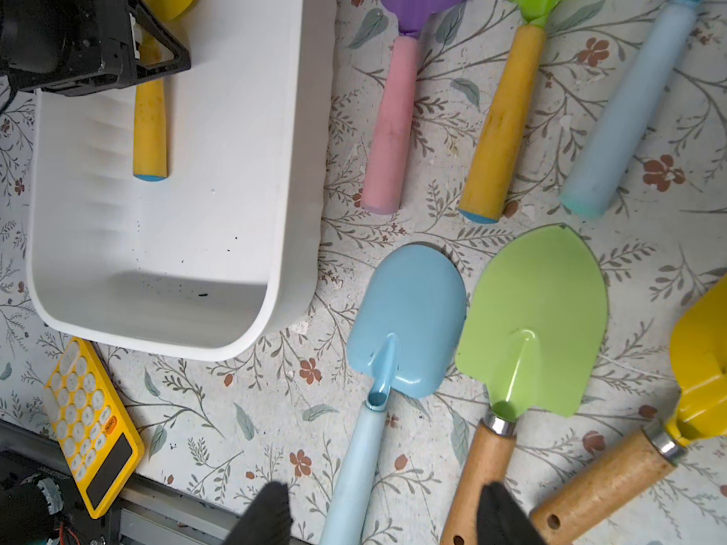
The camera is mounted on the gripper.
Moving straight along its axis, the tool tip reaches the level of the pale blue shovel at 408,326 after sixteen centimetres.
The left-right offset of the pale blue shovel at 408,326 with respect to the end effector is one centimetre right.
